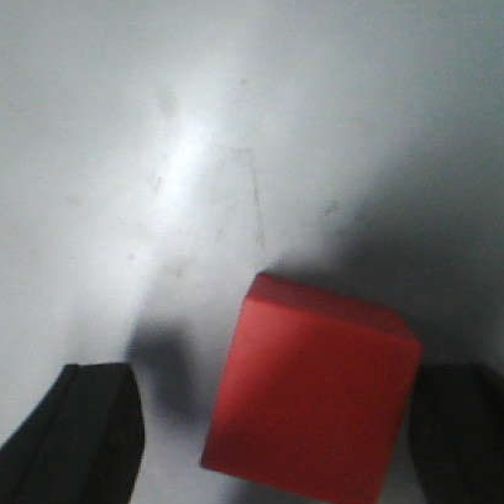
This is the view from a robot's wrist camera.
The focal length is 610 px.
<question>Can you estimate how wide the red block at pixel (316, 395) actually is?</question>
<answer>33 mm</answer>
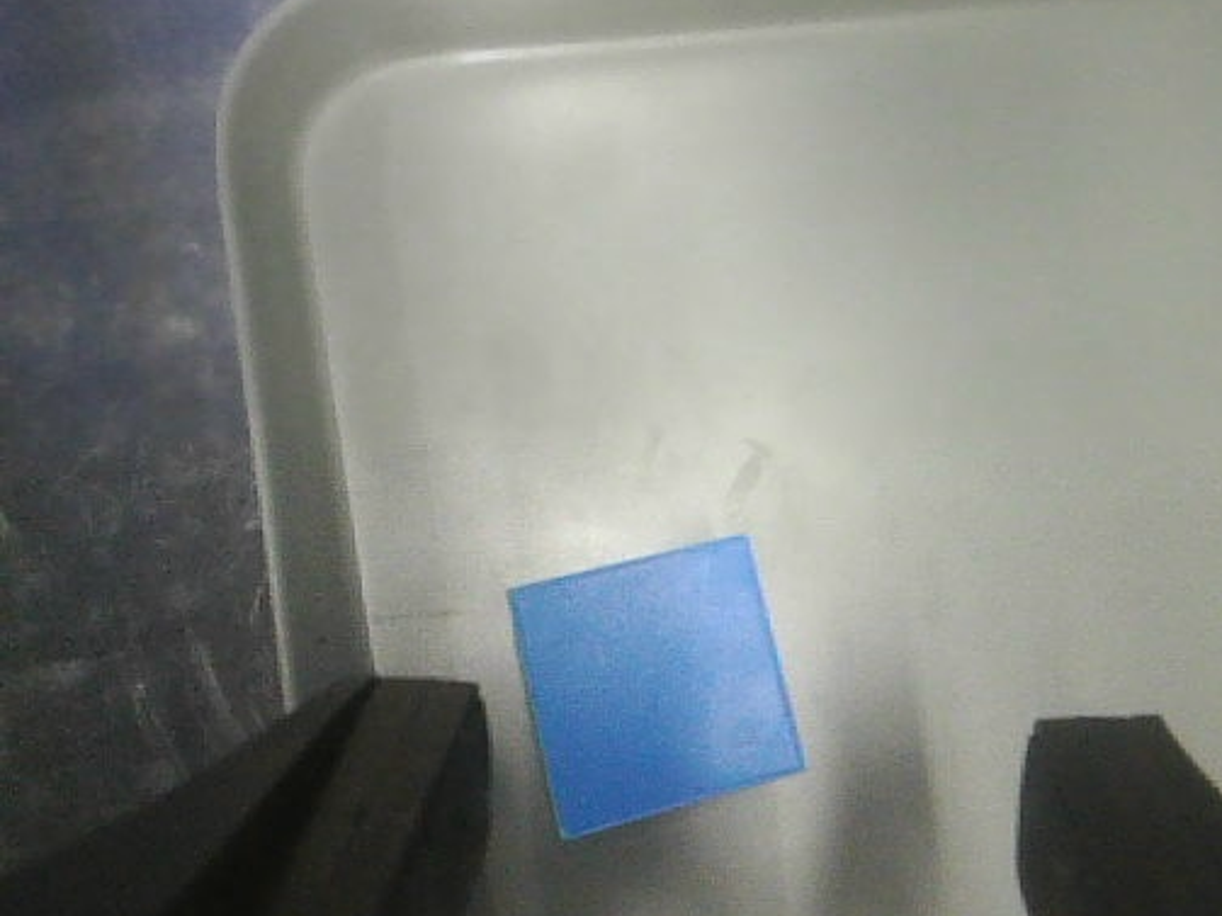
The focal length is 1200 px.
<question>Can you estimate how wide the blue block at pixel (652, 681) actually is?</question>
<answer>35 mm</answer>
